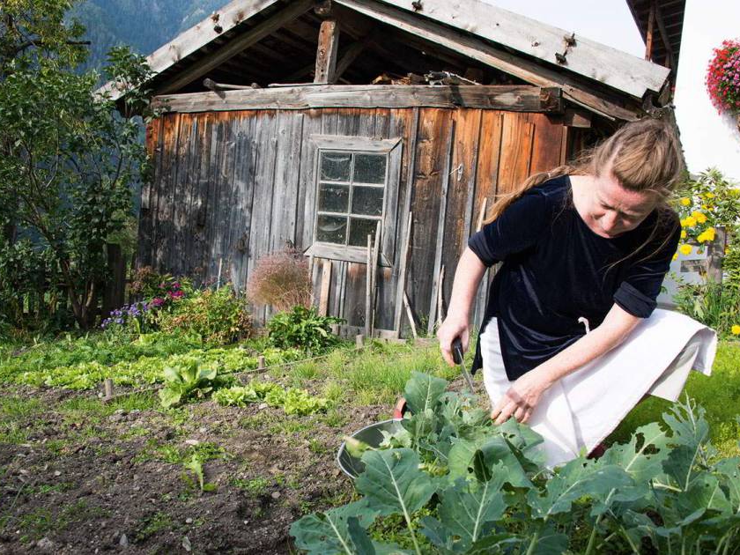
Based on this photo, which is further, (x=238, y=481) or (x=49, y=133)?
(x=49, y=133)

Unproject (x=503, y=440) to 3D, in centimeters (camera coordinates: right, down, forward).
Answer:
(34, 42, 162)

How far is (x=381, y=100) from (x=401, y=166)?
0.74 m

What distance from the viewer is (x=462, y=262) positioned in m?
2.55

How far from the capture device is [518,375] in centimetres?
263

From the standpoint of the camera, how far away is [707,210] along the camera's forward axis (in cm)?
652

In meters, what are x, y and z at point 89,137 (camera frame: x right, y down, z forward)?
(-3.41, -1.70, 7.53)

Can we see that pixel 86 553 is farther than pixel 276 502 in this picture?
No

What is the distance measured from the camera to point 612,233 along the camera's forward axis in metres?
2.37

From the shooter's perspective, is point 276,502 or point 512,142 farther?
point 512,142

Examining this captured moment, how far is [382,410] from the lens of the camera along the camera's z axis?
3728 millimetres

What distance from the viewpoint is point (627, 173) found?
2.05m

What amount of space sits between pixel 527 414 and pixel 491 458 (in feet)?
2.66

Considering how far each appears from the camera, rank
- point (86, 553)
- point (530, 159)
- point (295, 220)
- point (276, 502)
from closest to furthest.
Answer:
point (86, 553) < point (276, 502) < point (530, 159) < point (295, 220)

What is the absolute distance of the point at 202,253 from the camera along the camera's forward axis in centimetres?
794

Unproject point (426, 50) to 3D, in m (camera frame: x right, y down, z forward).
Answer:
(0.64, -2.58, 7.14)

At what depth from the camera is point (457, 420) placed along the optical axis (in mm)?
2138

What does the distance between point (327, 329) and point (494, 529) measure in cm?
509

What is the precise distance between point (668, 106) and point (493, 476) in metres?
5.92

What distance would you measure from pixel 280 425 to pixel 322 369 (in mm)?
1383

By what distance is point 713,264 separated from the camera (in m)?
6.37

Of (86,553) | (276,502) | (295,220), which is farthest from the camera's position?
(295,220)

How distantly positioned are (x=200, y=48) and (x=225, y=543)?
6.60 m
